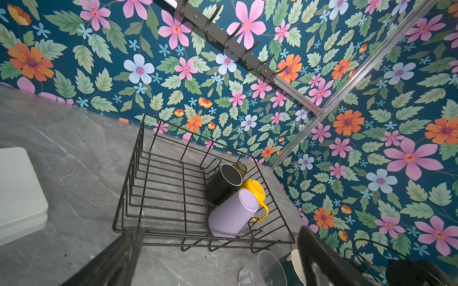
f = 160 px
required lateral move for the dish rack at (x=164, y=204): Left
the yellow mug left/right from fingers: 10.1 cm to the right
fingers to the dish rack forward along the gripper's pointing direction: 26.4 cm
the yellow mug offset from the gripper tips along pointing direction: 33.5 cm
the lilac tumbler lateral side vs the fingertips: Right
